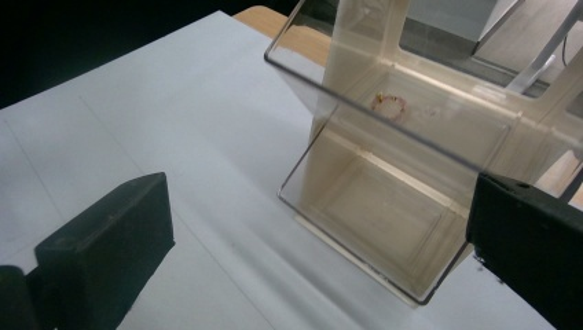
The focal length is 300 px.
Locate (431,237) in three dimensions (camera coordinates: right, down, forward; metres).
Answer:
(0.137, 0.071, 0.291)

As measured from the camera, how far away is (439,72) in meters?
0.232

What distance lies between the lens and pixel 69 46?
670mm

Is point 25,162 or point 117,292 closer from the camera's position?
point 117,292

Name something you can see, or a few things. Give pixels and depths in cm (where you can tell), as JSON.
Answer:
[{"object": "small pinkish ring", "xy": [389, 105]}, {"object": "box", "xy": [384, 171], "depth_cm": 33.8}]

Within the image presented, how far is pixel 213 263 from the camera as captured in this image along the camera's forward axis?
11.26 inches

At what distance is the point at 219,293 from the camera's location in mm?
270

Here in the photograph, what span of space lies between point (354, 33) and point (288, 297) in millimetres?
221

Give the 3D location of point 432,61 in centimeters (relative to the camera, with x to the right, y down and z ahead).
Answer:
(11.3, -8.3, 23.8)

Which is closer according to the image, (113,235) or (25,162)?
(113,235)

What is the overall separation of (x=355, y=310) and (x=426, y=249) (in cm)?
9.1

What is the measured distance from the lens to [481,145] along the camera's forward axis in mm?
200

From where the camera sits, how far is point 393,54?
0.811 ft

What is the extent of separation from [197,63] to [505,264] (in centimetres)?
48.8

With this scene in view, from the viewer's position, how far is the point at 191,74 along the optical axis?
1.512 ft

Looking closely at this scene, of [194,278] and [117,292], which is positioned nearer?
[117,292]

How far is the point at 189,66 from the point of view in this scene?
47.4 cm

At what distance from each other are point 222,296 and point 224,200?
0.329 feet
